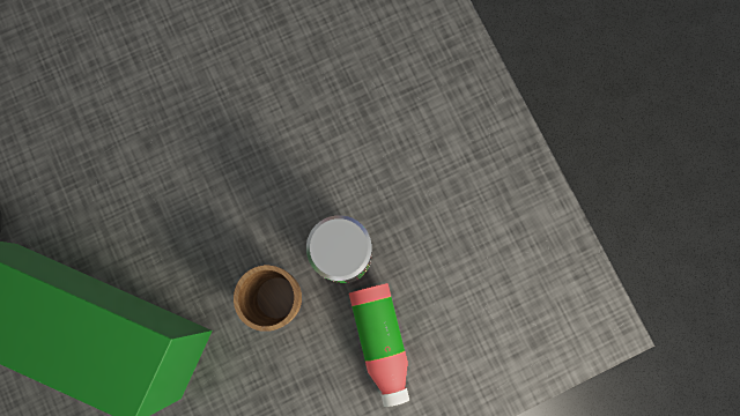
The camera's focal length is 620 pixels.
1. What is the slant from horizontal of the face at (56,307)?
0°.
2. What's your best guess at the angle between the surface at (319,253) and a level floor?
0°.
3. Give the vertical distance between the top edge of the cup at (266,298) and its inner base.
7.8 centimetres.
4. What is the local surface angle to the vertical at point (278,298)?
90°.
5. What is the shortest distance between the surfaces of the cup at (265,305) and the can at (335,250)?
2.5 centimetres.
